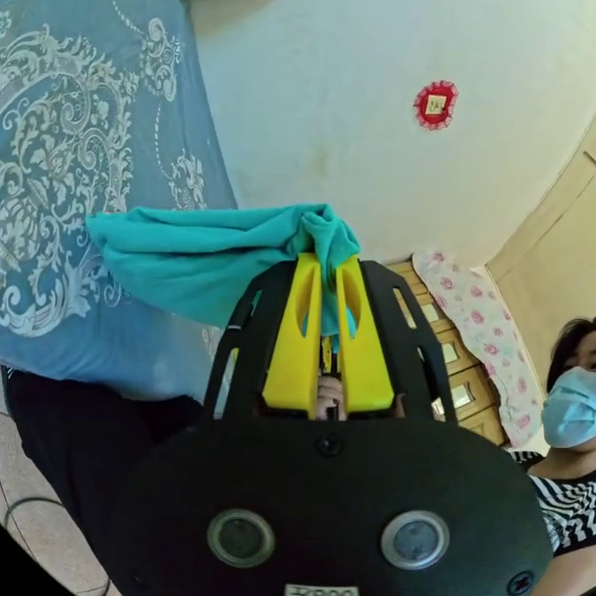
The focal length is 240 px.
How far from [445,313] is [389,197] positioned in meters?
1.250

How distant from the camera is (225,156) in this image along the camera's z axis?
107.9 centimetres

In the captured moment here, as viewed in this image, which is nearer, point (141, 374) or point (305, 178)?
point (141, 374)

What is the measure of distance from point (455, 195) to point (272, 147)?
1430mm

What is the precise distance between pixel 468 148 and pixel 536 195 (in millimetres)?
1455

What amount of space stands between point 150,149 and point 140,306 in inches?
14.74

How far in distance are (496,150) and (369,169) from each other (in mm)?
1015

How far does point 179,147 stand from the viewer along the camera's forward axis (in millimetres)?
607

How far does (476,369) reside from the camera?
176.0cm

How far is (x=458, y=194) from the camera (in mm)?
1495

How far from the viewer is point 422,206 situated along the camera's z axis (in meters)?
1.596

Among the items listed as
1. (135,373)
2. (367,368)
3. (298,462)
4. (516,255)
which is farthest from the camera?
(516,255)

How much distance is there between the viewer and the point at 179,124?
582 millimetres

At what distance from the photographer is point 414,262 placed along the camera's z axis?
86.73 inches

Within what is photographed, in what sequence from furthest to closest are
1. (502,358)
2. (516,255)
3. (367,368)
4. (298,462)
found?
(516,255), (502,358), (367,368), (298,462)

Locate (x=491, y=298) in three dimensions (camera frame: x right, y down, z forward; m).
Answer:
(1.935, 0.069, 1.949)

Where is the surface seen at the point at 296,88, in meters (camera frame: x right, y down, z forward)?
(-0.036, -0.910, 0.810)

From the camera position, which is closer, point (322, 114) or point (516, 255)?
point (322, 114)

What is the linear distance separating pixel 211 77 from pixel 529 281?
366.0 cm

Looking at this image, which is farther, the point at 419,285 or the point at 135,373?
the point at 419,285

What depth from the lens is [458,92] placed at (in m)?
0.780

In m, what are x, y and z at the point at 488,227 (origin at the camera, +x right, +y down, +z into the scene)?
(2.006, -0.682, 1.970)

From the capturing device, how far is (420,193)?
1.470 meters
